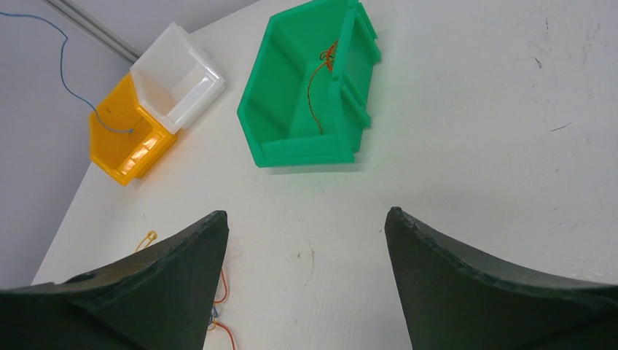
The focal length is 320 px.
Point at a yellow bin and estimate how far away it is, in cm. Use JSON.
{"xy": [132, 162], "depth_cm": 50.4}
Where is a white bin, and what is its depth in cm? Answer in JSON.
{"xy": [178, 83], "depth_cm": 61.2}
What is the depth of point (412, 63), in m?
0.344
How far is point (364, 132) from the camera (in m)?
0.339
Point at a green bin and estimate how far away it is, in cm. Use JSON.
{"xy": [303, 141], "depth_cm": 31.5}
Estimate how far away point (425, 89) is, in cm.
32.1
